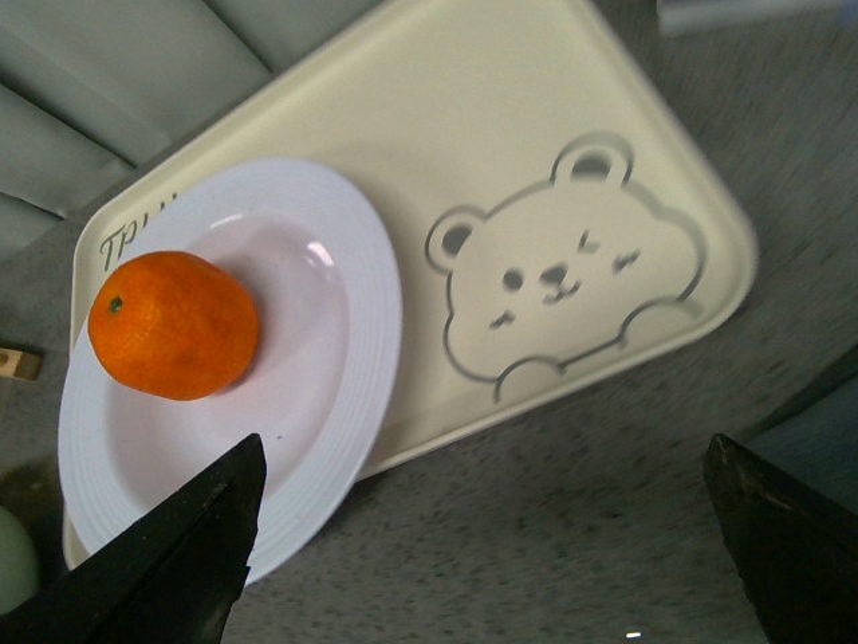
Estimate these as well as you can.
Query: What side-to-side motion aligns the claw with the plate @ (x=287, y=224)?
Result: Roughly 8.6 cm to the left.
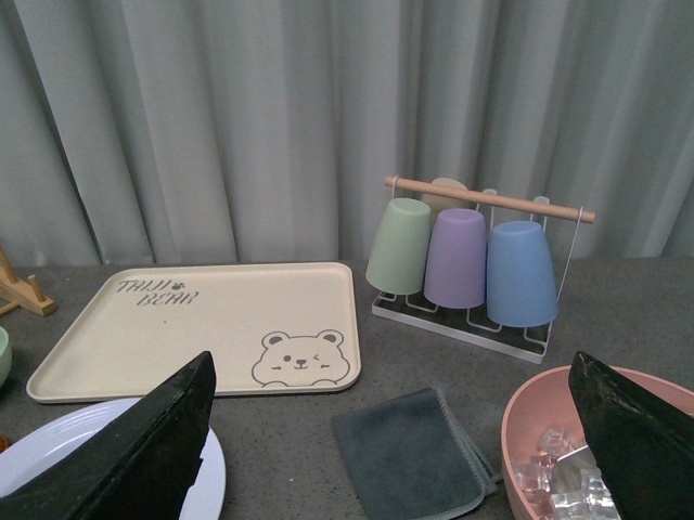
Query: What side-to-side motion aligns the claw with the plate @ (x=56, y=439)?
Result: Roughly 28.7 cm to the left.
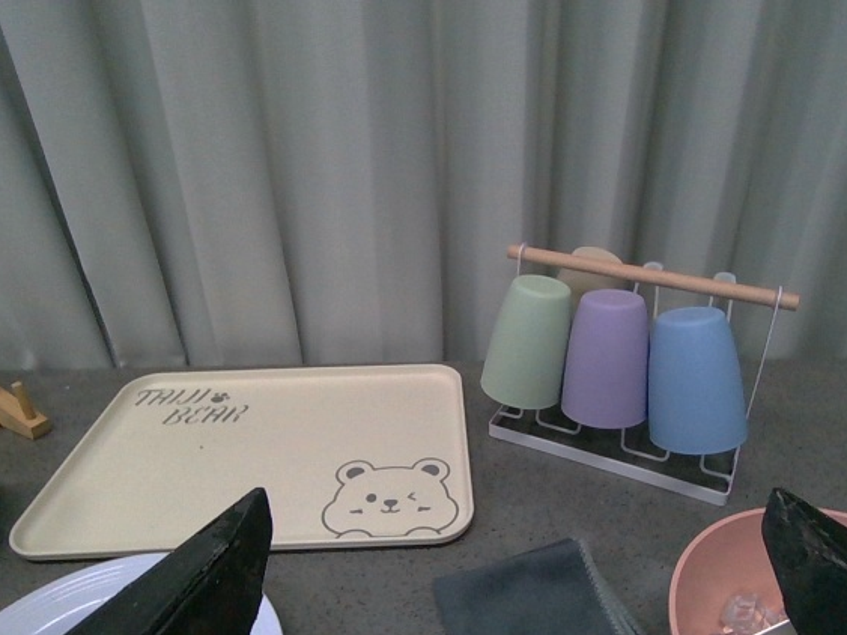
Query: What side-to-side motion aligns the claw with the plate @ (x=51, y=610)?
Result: Roughly 28.6 cm to the left.
